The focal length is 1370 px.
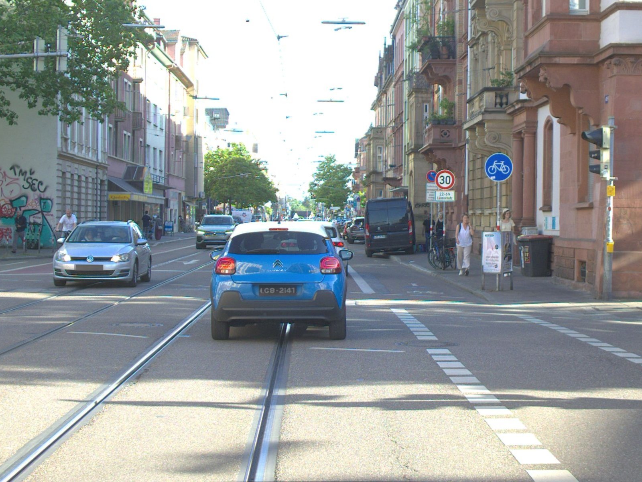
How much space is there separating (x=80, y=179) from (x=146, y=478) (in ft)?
189

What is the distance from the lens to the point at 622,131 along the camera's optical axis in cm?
2573

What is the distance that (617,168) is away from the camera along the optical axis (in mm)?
25346

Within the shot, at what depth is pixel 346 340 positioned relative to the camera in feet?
54.7

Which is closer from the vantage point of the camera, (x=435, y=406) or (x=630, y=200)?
(x=435, y=406)

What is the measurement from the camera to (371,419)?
10.5 metres

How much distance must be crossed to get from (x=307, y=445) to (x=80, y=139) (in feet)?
186

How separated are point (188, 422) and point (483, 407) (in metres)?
2.44

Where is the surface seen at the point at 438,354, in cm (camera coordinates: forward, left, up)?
(1534, -131, -126)

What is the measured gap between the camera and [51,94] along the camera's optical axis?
5256 cm

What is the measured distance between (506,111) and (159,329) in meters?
24.9

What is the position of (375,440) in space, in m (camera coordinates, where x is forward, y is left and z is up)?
(9.47, -0.38, -1.37)

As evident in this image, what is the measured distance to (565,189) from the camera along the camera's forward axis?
36.1 metres

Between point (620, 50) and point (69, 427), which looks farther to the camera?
point (620, 50)

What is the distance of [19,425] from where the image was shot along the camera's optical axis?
9915 millimetres

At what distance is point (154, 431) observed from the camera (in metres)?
9.84

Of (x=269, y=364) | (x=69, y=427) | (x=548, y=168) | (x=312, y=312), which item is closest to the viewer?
(x=69, y=427)

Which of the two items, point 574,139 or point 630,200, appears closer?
point 630,200

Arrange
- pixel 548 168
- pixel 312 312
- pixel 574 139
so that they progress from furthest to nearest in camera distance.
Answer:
pixel 548 168
pixel 574 139
pixel 312 312

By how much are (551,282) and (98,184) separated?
4232cm

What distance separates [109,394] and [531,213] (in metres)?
30.2

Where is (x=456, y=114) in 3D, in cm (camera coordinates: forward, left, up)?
(5909, -583, 541)

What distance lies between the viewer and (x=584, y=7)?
92.5 ft
